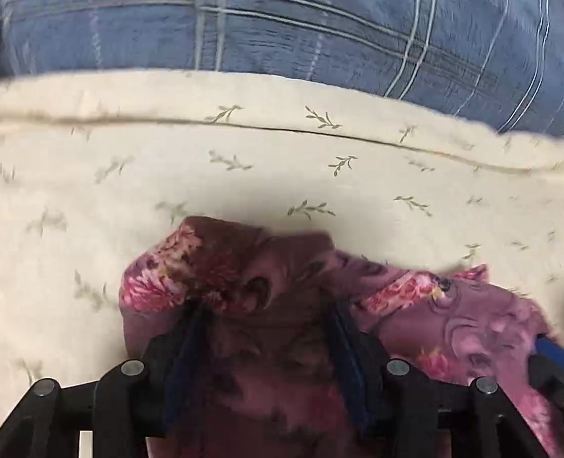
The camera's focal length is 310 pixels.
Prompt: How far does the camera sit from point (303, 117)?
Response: About 19.6 centimeters.

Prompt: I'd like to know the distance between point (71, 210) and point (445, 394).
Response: About 16.8 centimeters.

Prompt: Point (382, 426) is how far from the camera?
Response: About 6.3 centimeters.

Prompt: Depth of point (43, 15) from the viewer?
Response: About 12.8 centimeters.

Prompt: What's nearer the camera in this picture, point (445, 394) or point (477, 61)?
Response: Point (445, 394).

